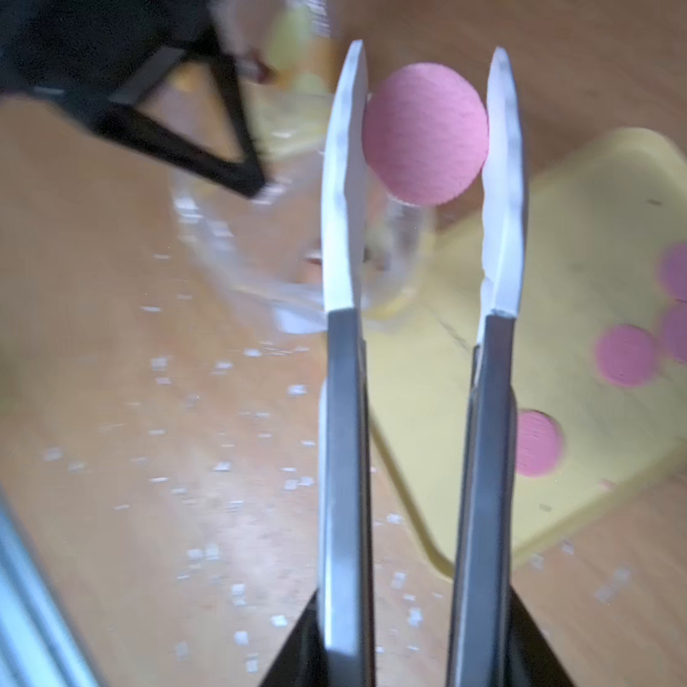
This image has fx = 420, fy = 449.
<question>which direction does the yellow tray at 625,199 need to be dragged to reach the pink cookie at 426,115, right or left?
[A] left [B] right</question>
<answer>A</answer>
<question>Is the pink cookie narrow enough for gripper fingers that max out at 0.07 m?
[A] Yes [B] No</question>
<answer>A</answer>
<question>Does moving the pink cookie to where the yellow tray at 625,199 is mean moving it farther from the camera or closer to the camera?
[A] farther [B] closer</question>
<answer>A</answer>
